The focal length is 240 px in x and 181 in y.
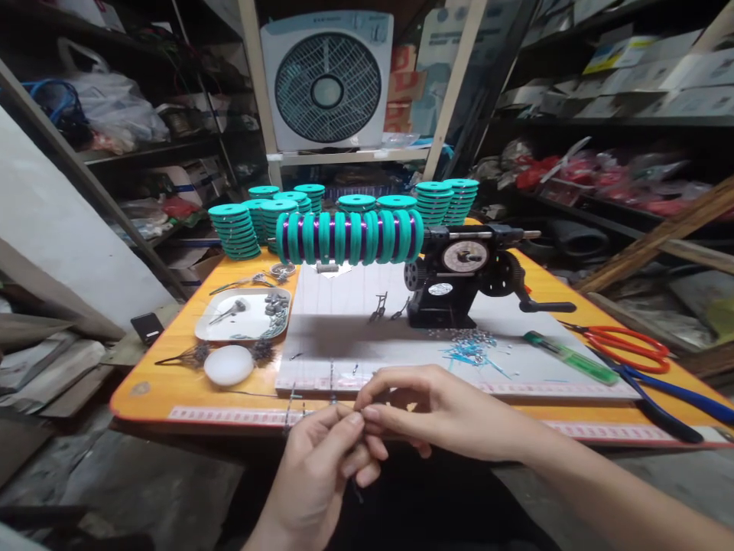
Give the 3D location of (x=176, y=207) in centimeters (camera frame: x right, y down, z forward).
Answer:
(-90.2, -42.9, 99.5)

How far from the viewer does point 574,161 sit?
1301 millimetres

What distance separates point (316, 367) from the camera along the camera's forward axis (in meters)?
0.289

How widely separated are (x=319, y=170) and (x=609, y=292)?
1347 mm

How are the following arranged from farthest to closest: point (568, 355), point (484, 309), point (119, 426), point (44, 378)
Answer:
1. point (44, 378)
2. point (484, 309)
3. point (568, 355)
4. point (119, 426)

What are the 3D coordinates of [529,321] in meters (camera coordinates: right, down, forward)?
(0.225, 0.086, 0.405)

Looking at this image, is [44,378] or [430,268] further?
[44,378]

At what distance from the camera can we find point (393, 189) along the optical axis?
100.4 cm

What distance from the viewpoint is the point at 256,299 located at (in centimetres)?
39.6

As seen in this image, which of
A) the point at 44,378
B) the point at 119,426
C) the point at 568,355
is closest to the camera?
the point at 119,426

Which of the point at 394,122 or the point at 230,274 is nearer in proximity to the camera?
the point at 230,274

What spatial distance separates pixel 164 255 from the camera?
110.9 centimetres

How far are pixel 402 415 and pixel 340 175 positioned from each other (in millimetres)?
1028

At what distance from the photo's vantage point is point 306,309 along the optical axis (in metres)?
0.431

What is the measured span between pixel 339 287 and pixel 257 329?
179 mm

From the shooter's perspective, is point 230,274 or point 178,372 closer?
point 178,372

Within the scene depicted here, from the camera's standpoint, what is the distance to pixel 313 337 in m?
0.330

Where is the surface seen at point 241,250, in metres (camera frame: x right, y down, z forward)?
(-0.275, -0.072, 0.490)

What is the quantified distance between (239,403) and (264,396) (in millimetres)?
29

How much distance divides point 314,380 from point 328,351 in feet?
0.166

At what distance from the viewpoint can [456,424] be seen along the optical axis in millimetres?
193

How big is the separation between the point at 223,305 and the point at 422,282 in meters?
0.313

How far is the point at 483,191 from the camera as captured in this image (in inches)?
75.43
